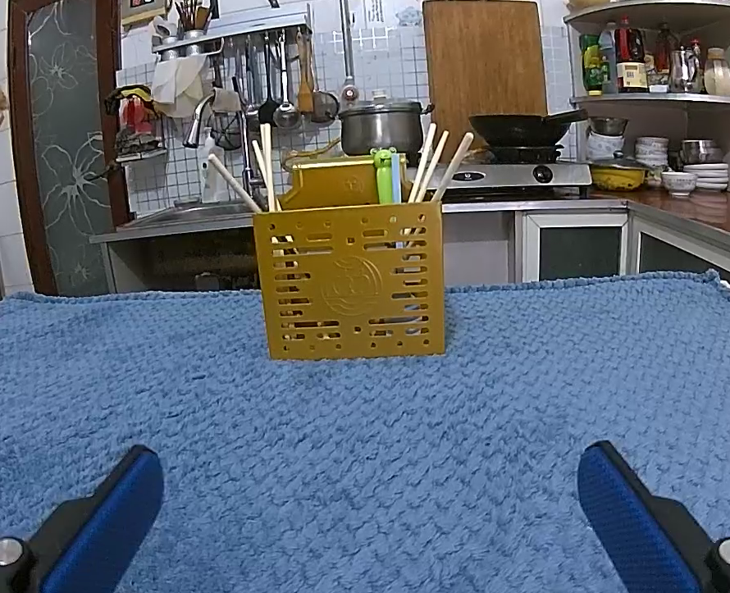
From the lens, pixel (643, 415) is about 0.9 feet away.
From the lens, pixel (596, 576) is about 0.5 feet away.
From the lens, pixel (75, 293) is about 6.7 feet away.
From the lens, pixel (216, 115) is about 5.5 feet away.
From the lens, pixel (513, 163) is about 4.3 feet away.
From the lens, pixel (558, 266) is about 4.2 feet away.
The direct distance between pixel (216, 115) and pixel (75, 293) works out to 3.5 feet.
